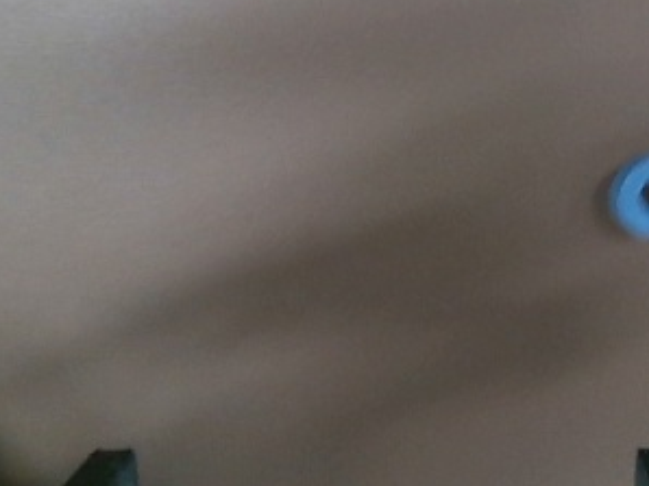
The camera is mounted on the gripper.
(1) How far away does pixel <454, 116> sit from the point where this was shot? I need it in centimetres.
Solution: approx. 24.8 centimetres
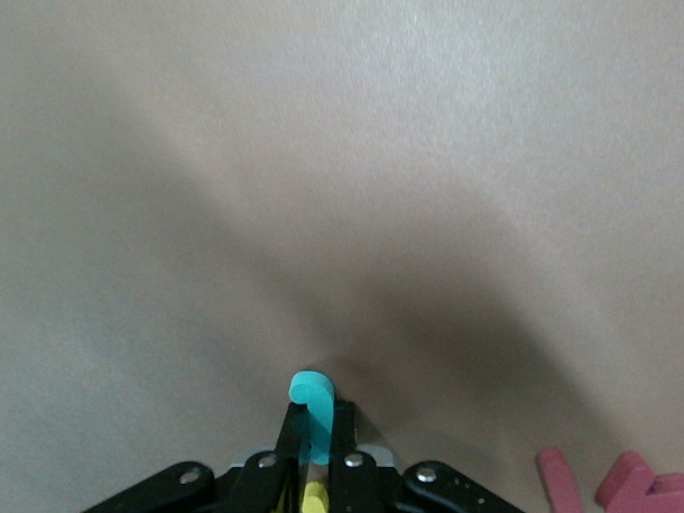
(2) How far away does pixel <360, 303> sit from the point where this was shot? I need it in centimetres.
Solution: approx. 14.8 centimetres
